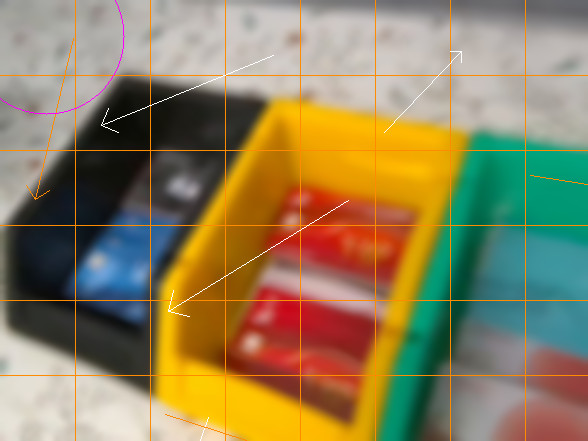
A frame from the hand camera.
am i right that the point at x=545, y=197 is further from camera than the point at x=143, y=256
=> Nope
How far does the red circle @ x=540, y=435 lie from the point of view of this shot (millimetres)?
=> 281
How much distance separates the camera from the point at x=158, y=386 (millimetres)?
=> 300
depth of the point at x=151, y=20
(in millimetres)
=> 570
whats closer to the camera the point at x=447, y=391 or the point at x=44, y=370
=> point at x=447, y=391
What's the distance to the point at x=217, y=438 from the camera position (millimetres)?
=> 315
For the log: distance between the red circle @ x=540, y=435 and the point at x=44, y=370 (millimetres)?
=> 289
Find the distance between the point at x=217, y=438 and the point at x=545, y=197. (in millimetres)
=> 216
